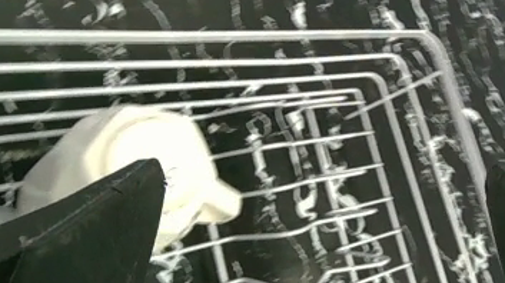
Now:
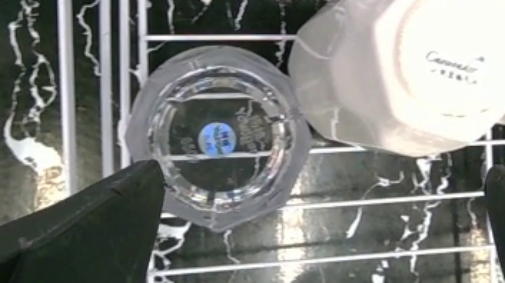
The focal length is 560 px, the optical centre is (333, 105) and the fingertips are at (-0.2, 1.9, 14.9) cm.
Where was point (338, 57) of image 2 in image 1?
[58, 189]
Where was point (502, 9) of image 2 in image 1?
[184, 129]
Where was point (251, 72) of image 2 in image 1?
out of view
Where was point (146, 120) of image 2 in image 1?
out of view
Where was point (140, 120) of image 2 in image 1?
out of view
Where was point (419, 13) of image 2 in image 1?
[117, 142]
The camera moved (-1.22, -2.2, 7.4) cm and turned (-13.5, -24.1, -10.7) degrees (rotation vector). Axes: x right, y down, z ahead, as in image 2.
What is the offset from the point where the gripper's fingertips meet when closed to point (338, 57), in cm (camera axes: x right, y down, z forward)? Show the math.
In image 1: (58, 189)
Lens distortion: small
Without the rotation = (58, 189) rotated by (13.5, 24.1, 10.7) degrees = (315, 27)
Shift in y = 27 − 57 = -30 px
Pixels from centre = 27 − 105 = -78 px
Depth = (focal length × move down − pixels from centre × move ahead) ÷ shift = (560 × (-2.2) − (-78) × 7.4) ÷ (-30) = (-1232 − (-577.2)) ÷ (-30) = -654.8 ÷ (-30) = 21.8 cm
Right of the camera = (x − centre x) × depth ÷ focal length = (338 − 333) × 21.8 ÷ 560 = 0.2 cm
Down from the camera = (y − centre y) × depth ÷ focal length = (57 − 105) × 21.8 ÷ 560 = -1.9 cm
From the fingertips = (right, down, depth) − fingertips = (0.2, -1.9, 21.8) − (-0.2, 1.9, 14.9) = (0.4, -3.8, 6.9) cm
Is that point where the fingertips would close? no
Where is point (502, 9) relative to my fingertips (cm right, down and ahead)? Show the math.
In image 1: (184, 129)
Lens distortion: small
Without the rotation = (184, 129) rotated by (13.5, 24.1, 10.7) degrees = (434, -11)
Shift in x = 434 − 502 = -68 px
Pixels from centre = 434 − 333 = 101 px
Depth = (focal length × move right − pixels from centre × move ahead) ÷ shift = (560 × (-1.22) − 101 × 7.4) ÷ (-68) = (-683.2 − 747.4) ÷ (-68) = -1430.6 ÷ (-68) = 21.0 cm
Right of the camera = (x − centre x) × depth ÷ focal length = (502 − 333) × 21.0 ÷ 560 = 6.3 cm
Down from the camera = (y − centre y) × depth ÷ focal length = (9 − 105) × 21.0 ÷ 560 = -3.6 cm
From the fingertips = (right, down, depth) − fingertips = (6.3, -3.6, 21.0) − (-0.2, 1.9, 14.9) = (6.5, -5.5, 6.1) cm
Is that point where the fingertips would close? no
